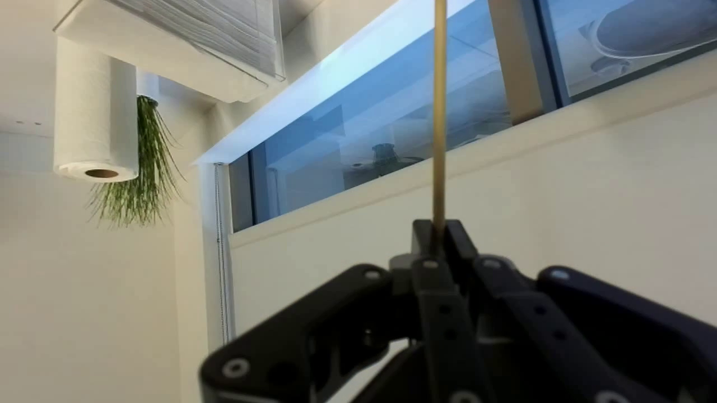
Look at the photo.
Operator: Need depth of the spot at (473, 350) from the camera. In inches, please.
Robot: 3.2
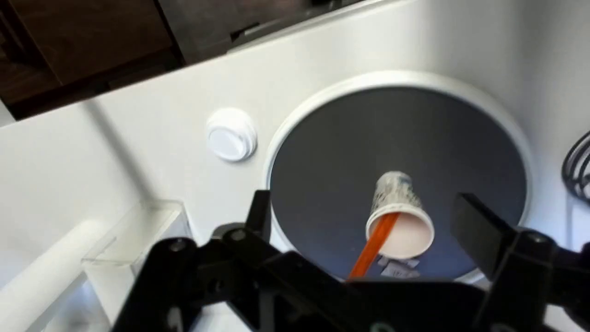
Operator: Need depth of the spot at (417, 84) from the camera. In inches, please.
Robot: 18.8
